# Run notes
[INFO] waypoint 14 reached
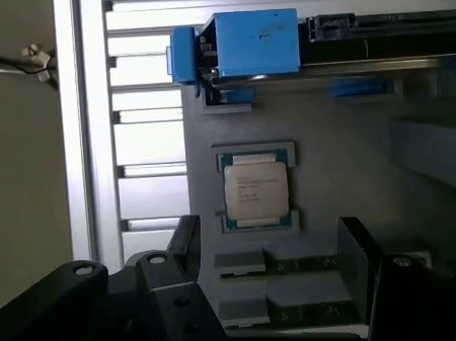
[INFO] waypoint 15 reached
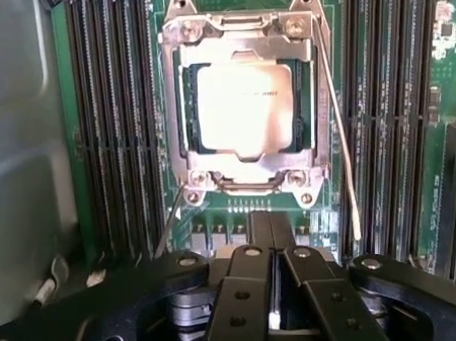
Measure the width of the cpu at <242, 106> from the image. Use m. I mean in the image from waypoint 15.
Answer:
about 0.044 m
